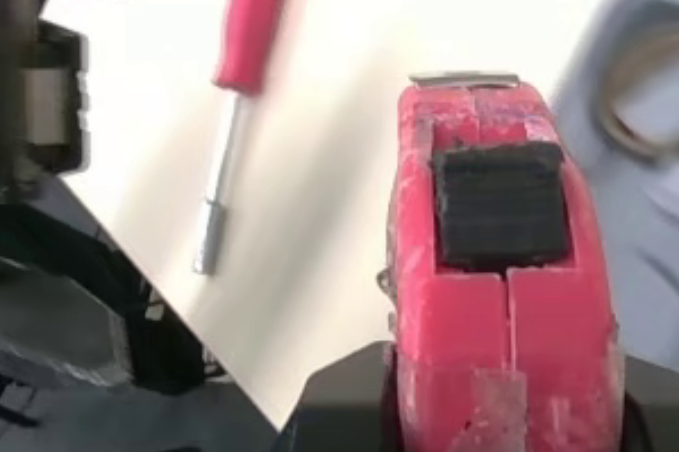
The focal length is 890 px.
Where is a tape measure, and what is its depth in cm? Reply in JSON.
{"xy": [503, 400], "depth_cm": 7.0}
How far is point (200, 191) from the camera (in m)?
0.45
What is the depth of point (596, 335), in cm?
7.2
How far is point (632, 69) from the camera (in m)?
0.25
